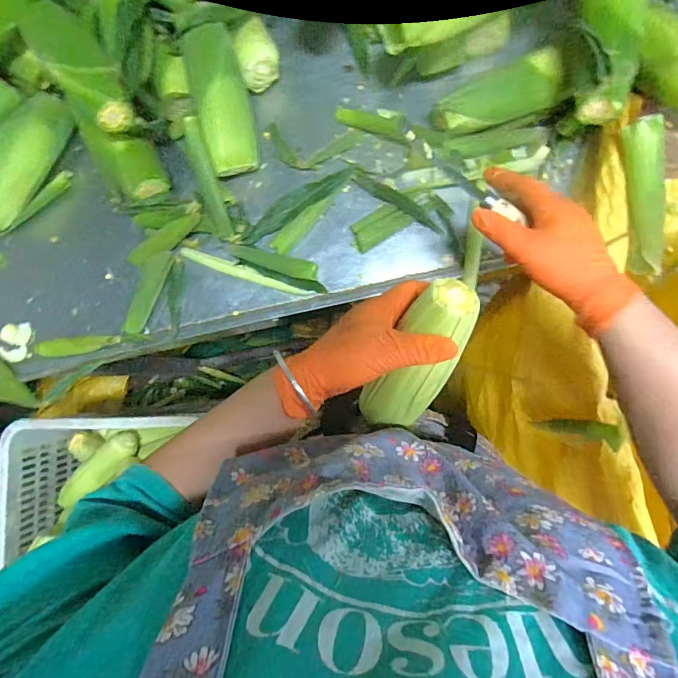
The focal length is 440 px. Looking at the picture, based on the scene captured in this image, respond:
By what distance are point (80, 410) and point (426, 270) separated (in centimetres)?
111.5

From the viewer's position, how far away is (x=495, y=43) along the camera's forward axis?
57.2 cm

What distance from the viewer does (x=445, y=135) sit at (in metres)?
0.557

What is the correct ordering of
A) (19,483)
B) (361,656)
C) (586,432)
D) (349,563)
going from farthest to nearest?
(19,483) > (586,432) > (349,563) > (361,656)

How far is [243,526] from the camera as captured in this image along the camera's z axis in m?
0.223

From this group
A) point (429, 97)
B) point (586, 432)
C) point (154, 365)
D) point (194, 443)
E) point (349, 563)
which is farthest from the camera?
point (154, 365)

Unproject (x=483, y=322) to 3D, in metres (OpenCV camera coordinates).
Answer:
(0.269, -0.031, 0.816)

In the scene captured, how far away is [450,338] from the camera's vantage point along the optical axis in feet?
1.118

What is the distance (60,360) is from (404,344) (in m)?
0.533

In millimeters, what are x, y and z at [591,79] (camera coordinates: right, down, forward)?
(271, -278, 470)

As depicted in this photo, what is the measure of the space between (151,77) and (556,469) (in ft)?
2.610

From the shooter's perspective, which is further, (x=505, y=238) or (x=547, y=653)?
(x=505, y=238)

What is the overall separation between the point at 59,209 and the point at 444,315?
614 millimetres

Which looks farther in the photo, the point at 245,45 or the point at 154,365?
the point at 154,365

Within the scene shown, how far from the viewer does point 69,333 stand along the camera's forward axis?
63.3 cm

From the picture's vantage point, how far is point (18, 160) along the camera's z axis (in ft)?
1.997

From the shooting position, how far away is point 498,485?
0.921ft

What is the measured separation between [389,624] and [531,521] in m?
0.101

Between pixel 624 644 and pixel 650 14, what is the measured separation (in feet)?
1.972

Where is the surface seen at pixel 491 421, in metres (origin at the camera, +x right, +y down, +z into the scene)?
(0.283, 0.153, 0.815)

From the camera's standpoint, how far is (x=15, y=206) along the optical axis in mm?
622

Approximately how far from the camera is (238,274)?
60.6 centimetres

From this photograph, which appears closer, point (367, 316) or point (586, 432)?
point (367, 316)
